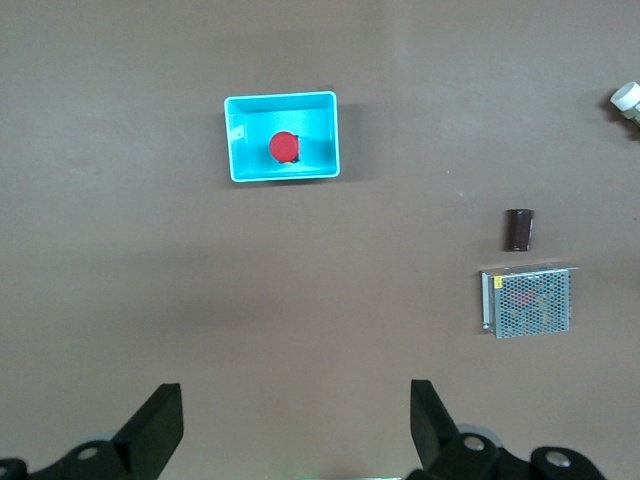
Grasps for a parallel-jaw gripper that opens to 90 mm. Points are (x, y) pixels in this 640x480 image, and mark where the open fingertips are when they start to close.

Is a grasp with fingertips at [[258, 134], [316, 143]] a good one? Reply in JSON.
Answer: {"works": true}

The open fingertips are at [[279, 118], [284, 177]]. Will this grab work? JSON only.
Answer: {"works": true}

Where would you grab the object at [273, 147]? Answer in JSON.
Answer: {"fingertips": [[276, 168], [296, 127]]}

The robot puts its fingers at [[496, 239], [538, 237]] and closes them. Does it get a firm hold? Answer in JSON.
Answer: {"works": true}

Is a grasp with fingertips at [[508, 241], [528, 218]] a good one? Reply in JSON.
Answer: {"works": false, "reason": "too_narrow"}

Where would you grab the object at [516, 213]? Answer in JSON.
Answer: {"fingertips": [[503, 229], [533, 230]]}

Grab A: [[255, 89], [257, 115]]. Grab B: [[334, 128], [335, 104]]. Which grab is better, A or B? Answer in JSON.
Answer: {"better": "A", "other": "finger_hits_object"}

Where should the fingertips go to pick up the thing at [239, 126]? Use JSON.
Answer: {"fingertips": [[263, 85], [266, 119]]}

